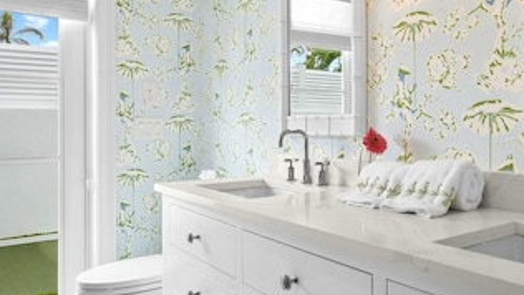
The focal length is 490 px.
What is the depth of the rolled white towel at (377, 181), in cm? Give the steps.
Edges: (338, 197), (408, 164)
True size ≈ 23.2 cm
Apparent size = √((408 − 338)² + (197 − 164)²) = 77 px
Distance = focal length × true size ÷ apparent size = 490 × 23.2 ÷ 77 = 147.6 cm
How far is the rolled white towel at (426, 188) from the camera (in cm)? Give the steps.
Edges: (380, 203), (481, 203)
True size ≈ 27.2 cm
Apparent size = 481 − 380 = 101 px
Distance = focal length × true size ÷ apparent size = 490 × 27.2 ÷ 101 = 132.0 cm
